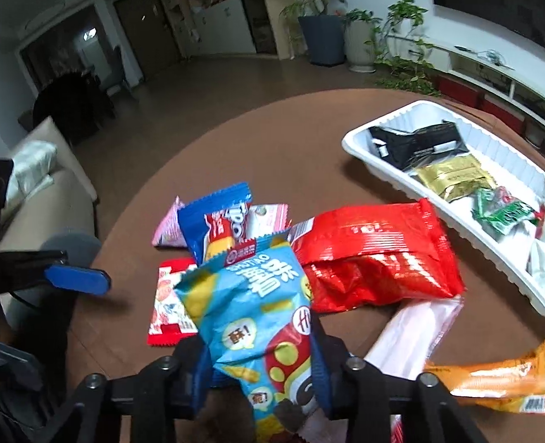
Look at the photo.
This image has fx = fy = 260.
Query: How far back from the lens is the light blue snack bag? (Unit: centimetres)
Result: 9.4
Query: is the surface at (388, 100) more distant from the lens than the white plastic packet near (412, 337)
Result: yes
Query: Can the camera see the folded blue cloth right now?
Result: no
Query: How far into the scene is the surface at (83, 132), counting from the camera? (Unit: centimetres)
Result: 215.9
